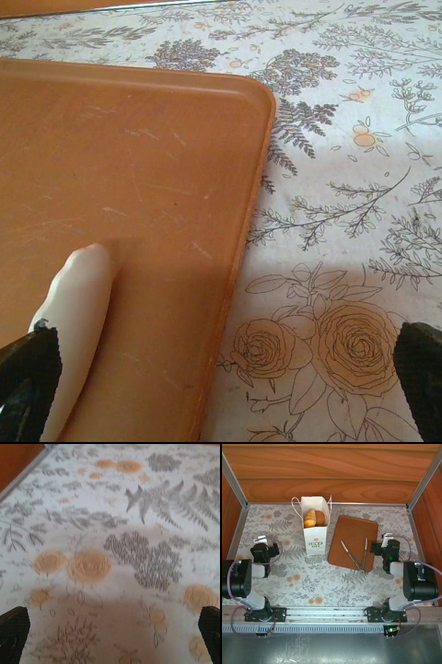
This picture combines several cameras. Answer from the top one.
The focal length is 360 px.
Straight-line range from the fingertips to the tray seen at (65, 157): 18.3 centimetres.
